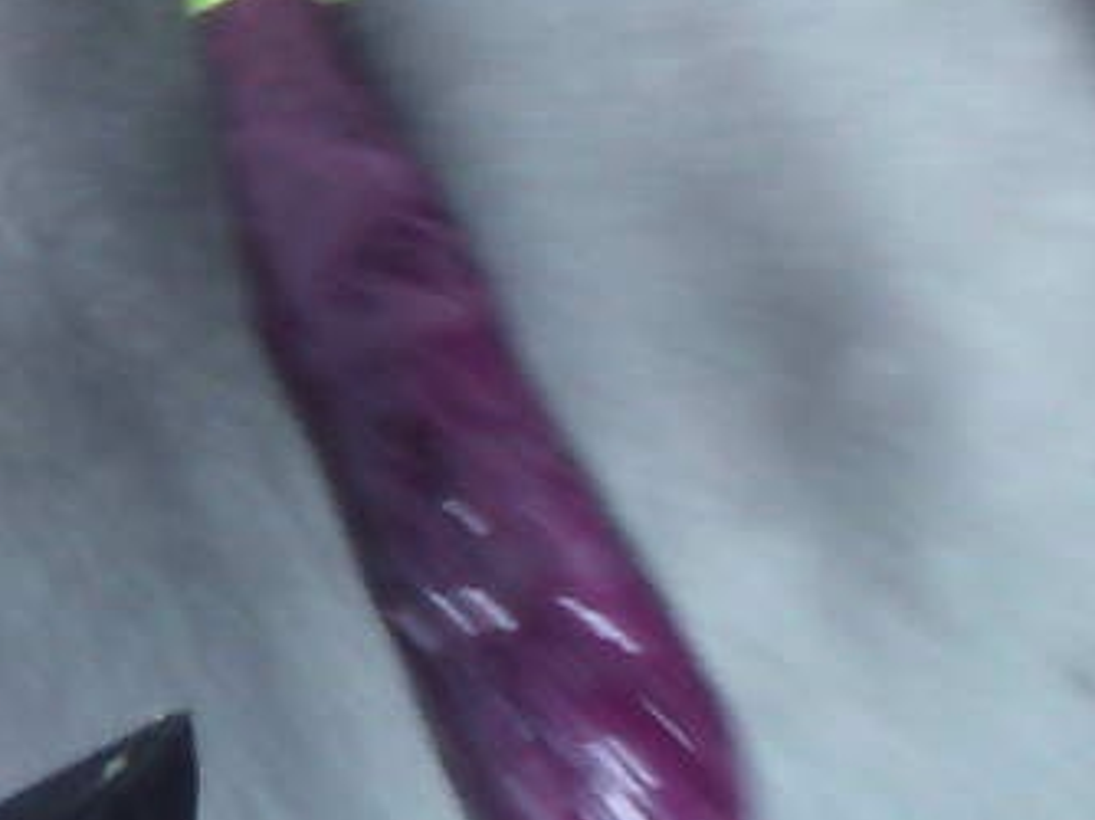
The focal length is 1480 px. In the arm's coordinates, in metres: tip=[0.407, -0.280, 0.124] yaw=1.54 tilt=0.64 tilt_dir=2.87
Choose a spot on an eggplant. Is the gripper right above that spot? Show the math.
Eggplant: at (467, 490)
Spot straight below the gripper: (615, 788)
Error right in the picture ~ -0.021 m
Error up in the picture ~ 0.039 m
Picture right, in the arm's axes = (cos(yaw), sin(yaw)) = (cos(1.54), sin(1.54)) = (0.031, 1.000)
Picture up, in the arm's axes = (-sin(yaw), cos(yaw)) = (-1.000, 0.031)
Move = error right * picture right + error up * picture up = -0.021 * (0.031, 1.000) + 0.039 * (-1.000, 0.031) = (-0.040, -0.020) m
Target = tip + move = (0.407, -0.280) + (-0.040, -0.020) = (0.367, -0.300) m
Distance to move = sqrt((-0.040)**2 + (-0.020)**2) = 0.045 m
Lined up (within 0.02 m)? 0.045 >= 0.02, so no
